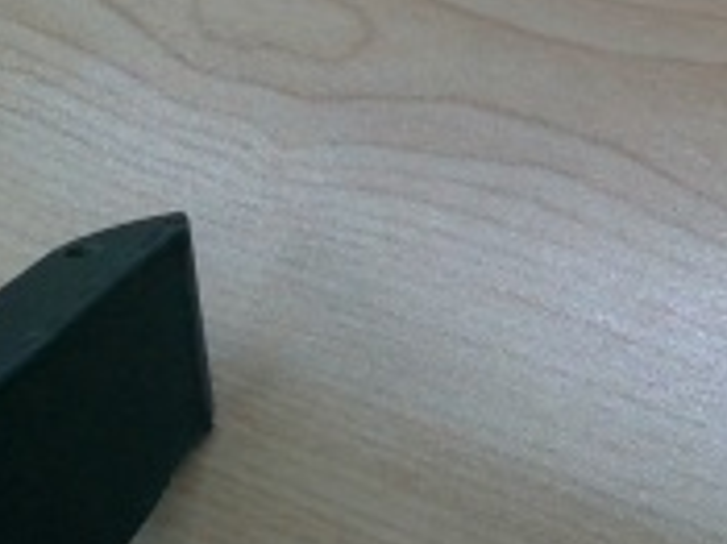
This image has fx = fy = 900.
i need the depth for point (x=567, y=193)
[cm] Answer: 10.4 centimeters.
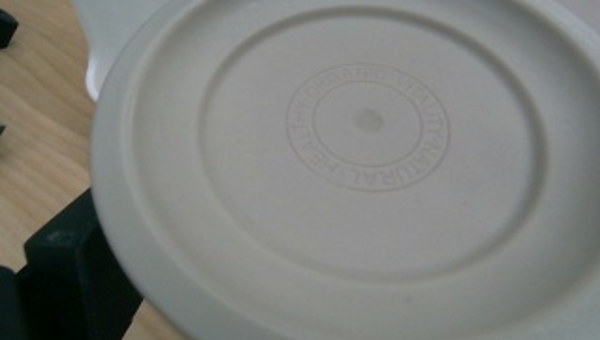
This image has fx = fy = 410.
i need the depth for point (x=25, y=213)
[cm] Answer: 20.1 centimeters.
